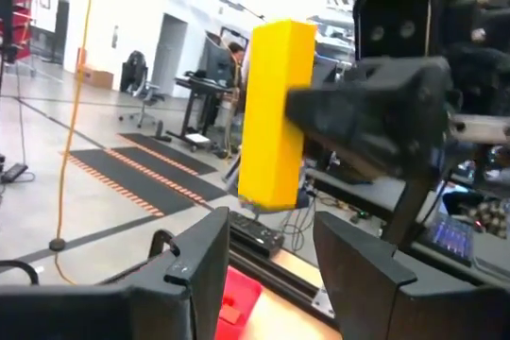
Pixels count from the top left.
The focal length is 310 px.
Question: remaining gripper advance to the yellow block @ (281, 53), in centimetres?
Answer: 3.3 centimetres along the approach axis.

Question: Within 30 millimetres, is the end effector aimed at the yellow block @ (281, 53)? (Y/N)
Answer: N

